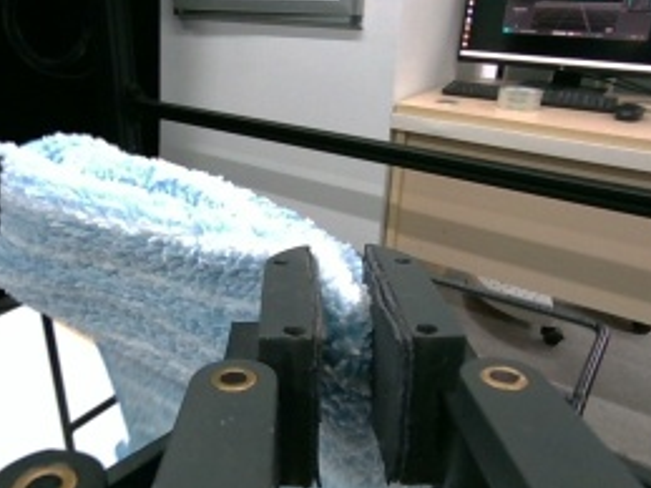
Which is further into the scene, the towel at (x=162, y=270) or the surface at (x=307, y=449)?
(1) the surface at (x=307, y=449) (2) the towel at (x=162, y=270)
Answer: (2) the towel at (x=162, y=270)
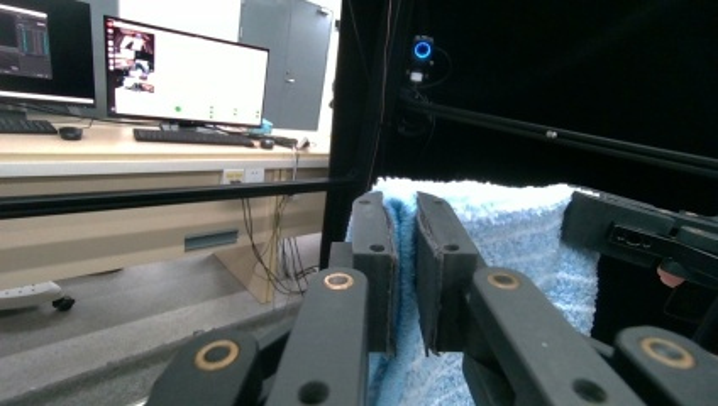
Which is further into the scene, the lit monitor at (x=182, y=71) or the surface at (x=49, y=242)?
(1) the surface at (x=49, y=242) (2) the lit monitor at (x=182, y=71)
Answer: (2) the lit monitor at (x=182, y=71)
